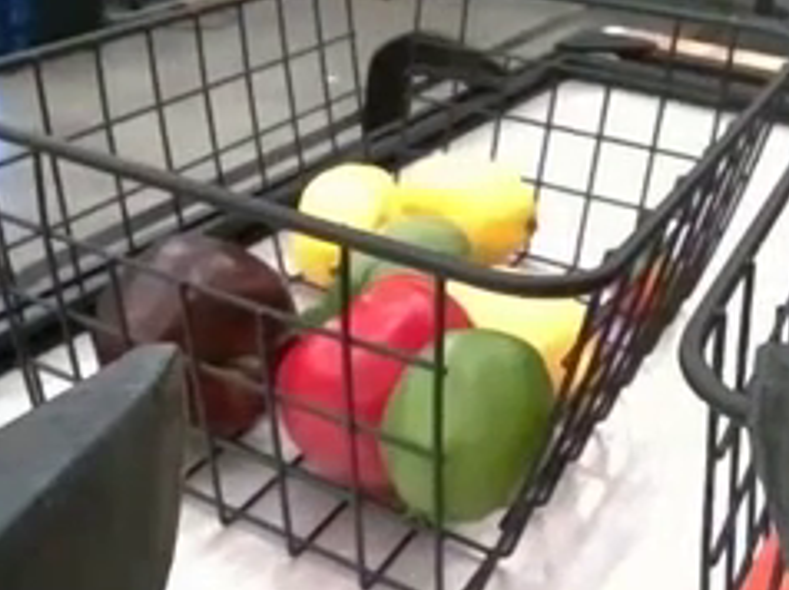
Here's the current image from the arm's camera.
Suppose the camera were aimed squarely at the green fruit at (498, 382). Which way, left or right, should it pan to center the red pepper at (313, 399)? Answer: left
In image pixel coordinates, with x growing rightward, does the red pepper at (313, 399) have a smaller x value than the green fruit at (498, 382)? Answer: yes
